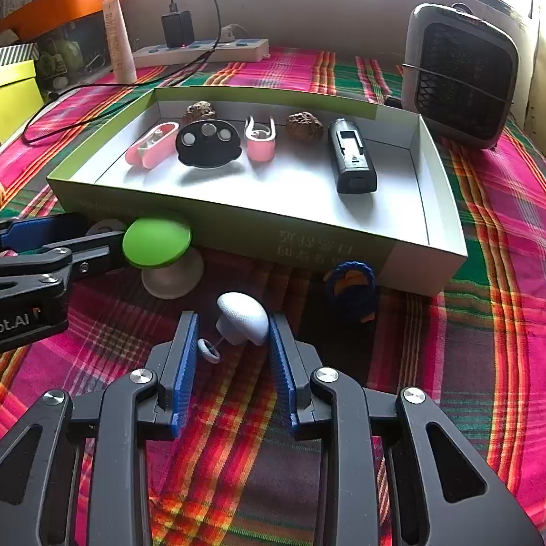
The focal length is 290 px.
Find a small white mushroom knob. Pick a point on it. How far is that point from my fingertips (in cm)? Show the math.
Where the fingertips would meet: at (231, 327), depth ≈ 12.9 cm
Small white mushroom knob: at (243, 318), depth ≈ 10.9 cm
Ahead = object depth - fingertip depth = 10.9 - 12.9 = -2.0 cm
Right of the fingertips ≈ 0.4 cm
Down from the fingertips ≈ -0.9 cm
Straight-line distance = √(ahead² + right² + down²) = √((-2.0)² + 0.4² + (-0.9)²) = 2.2 cm
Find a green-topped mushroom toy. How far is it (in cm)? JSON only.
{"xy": [158, 239], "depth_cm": 12.7}
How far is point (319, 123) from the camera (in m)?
0.199
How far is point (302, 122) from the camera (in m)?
0.197
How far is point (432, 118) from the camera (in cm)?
21.1
